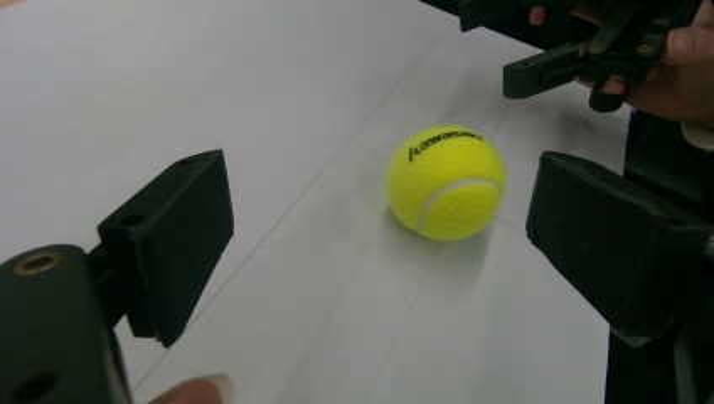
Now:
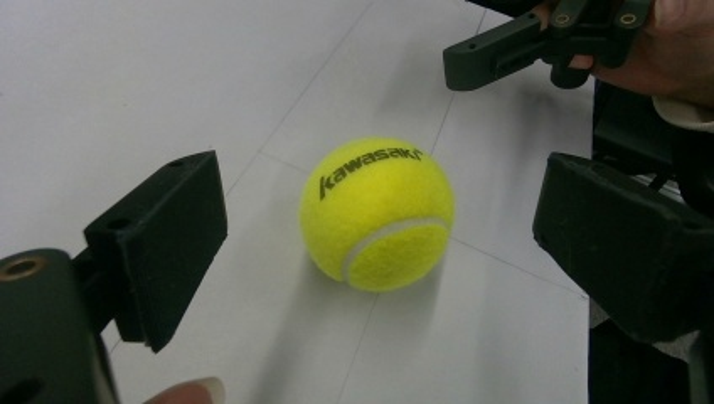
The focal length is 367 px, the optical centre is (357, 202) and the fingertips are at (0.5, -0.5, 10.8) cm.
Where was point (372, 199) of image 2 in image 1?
[448, 161]
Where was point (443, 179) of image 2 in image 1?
[498, 156]
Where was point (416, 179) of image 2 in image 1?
[480, 151]
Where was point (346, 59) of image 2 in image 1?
[416, 79]
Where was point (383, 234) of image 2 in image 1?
[454, 187]
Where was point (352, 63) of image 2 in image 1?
[422, 82]
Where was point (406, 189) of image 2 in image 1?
[473, 157]
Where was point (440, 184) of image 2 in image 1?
[496, 159]
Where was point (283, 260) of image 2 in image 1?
[366, 217]
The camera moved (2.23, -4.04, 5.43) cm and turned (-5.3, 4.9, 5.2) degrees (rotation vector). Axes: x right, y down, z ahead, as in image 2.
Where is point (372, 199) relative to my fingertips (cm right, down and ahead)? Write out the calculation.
In image 1: (448, 161)
Lens distortion: small
With the camera's turn undone = (448, 161) rotated by (5.3, -4.9, -5.2) degrees = (411, 120)
Disparity in y = 120 - 199 = -79 px
Pixels from centre = 120 - 202 = -82 px
Depth = (focal length * move down - pixels from centre * move ahead) / disparity = (367 * (-4.04) - (-82) * 5.43) / (-79) = (-1482.68 - (-445.26)) / (-79) = -1037.42 / (-79) = 13.1 cm
Right of the camera = (x - centre x) * depth / focal length = (372 - 357) * 13.1 / 367 = 0.5 cm
Down from the camera = (y - centre y) * depth / focal length = (199 - 202) * 13.1 / 367 = -0.1 cm
From the fingertips = (right, down, depth) - fingertips = (0.5, -0.1, 13.1) - (0.5, -0.5, 10.8) = (0.0, 0.4, 2.3) cm
Would the fingertips close on that exact spot? no
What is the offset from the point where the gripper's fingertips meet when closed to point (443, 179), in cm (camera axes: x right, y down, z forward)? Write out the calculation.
In image 1: (498, 156)
Lens distortion: small
With the camera's turn undone = (498, 156) rotated by (5.3, -4.9, -5.2) degrees = (459, 112)
Disparity in y = 112 - 179 = -67 px
Pixels from centre = 112 - 202 = -90 px
Depth = (focal length * move down - pixels from centre * move ahead) / disparity = (367 * (-4.04) - (-90) * 5.43) / (-67) = (-1482.68 - (-488.7)) / (-67) = -993.98 / (-67) = 14.8 cm
Right of the camera = (x - centre x) * depth / focal length = (443 - 357) * 14.8 / 367 = 3.5 cm
Down from the camera = (y - centre y) * depth / focal length = (179 - 202) * 14.8 / 367 = -0.9 cm
From the fingertips = (right, down, depth) - fingertips = (3.5, -0.9, 14.8) - (0.5, -0.5, 10.8) = (3.0, -0.4, 4.0) cm
Would the fingertips close on that exact spot? no
